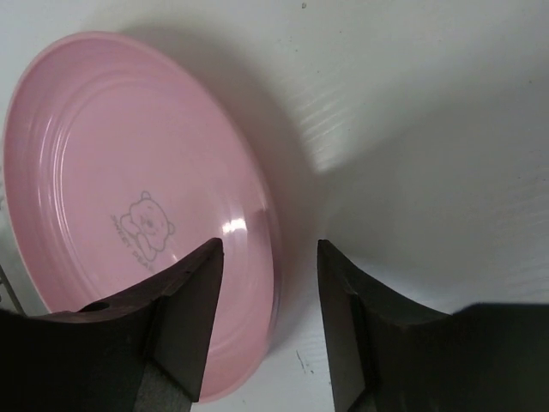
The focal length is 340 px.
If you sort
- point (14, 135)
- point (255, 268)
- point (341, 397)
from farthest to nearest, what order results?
point (14, 135), point (255, 268), point (341, 397)

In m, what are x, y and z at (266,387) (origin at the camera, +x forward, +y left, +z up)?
(0.193, 0.009, -0.106)

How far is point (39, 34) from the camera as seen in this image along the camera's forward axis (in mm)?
207

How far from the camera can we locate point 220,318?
0.629 feet

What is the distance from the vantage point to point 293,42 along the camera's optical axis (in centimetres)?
13.9

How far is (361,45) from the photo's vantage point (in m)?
0.128

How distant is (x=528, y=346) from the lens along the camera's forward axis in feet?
0.101

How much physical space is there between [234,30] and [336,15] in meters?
0.047

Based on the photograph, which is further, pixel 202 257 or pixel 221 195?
pixel 221 195

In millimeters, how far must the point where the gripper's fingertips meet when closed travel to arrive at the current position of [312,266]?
26

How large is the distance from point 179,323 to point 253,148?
0.093 metres

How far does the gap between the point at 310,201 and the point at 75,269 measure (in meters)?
0.189

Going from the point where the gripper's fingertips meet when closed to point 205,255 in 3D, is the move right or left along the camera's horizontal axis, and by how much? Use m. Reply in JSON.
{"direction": "left", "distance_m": 0.021}

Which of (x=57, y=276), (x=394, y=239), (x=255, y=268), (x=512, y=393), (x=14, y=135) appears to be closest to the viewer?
(x=512, y=393)

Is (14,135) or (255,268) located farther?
(14,135)

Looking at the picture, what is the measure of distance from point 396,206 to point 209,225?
0.095 meters

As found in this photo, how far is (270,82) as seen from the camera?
0.485ft

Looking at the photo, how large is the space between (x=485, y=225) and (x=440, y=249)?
0.018 meters

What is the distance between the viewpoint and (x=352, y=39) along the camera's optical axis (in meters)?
0.129

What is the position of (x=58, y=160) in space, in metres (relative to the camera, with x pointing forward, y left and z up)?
(0.220, 0.147, 0.028)

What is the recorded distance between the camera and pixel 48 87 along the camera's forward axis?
192 millimetres

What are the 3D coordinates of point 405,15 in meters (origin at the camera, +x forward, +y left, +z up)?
(0.120, -0.044, 0.068)

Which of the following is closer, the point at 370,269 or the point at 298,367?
the point at 370,269

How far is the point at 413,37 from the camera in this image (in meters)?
0.120

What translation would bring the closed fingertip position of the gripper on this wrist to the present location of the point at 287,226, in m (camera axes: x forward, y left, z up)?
(0.011, -0.009, 0.008)

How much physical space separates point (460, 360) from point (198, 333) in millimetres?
86

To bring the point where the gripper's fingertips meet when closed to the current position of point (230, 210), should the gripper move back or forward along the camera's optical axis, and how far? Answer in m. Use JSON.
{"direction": "forward", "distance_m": 0.019}
